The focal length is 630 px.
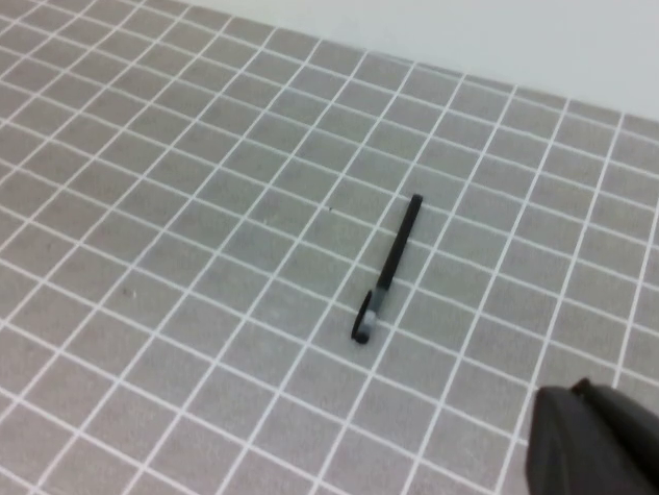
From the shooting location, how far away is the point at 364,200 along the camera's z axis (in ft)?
1.660

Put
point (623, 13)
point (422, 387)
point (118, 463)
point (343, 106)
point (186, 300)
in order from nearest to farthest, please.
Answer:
point (118, 463), point (422, 387), point (186, 300), point (623, 13), point (343, 106)

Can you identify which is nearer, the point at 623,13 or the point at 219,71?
the point at 623,13

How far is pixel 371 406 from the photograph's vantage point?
1.313ft

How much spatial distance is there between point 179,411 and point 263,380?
2.19 inches

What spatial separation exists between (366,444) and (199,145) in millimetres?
291

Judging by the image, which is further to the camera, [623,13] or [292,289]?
[623,13]

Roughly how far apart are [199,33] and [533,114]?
328 millimetres

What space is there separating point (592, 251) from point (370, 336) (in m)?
0.185

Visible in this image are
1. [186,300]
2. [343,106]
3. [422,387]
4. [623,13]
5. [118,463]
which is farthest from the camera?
[343,106]

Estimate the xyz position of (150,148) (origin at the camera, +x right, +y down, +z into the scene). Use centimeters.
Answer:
(-15.1, -8.3, 53.6)

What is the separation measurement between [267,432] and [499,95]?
373 millimetres

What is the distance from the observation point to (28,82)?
58.1 centimetres

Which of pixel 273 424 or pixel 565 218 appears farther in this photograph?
pixel 565 218

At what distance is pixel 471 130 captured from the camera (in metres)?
0.556

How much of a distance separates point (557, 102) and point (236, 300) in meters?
0.345

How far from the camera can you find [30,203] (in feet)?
1.629

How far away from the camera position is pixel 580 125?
0.560m

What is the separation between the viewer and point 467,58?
584 mm

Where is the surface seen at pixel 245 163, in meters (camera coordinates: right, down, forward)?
(-0.070, -0.070, 0.529)

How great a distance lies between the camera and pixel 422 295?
0.452 meters

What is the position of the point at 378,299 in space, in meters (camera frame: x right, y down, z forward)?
(0.034, 0.037, 0.442)

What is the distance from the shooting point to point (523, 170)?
527 mm
